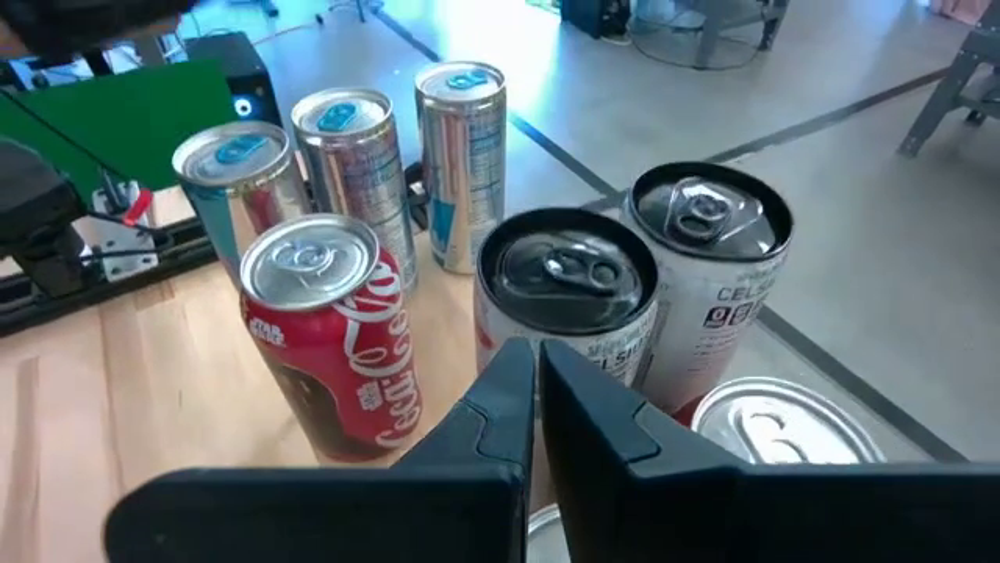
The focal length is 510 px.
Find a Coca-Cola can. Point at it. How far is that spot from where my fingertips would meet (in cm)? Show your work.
Where the fingertips would meet: at (545, 364), depth ~ 10.9 cm
Coca-Cola can: at (336, 335), depth ~ 19.2 cm
Forward = object depth - fingertip depth = 19.2 - 10.9 = 8.3 cm
Right of the fingertips ~ -7.1 cm
Down from the fingertips ~ 0.3 cm
Total distance = sqrt(forward**2 + right**2 + down**2) = sqrt(8.3**2 + (-7.1)**2 + 0.3**2) = 10.9 cm
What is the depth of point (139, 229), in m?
0.590
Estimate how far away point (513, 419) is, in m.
0.069
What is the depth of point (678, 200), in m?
0.177
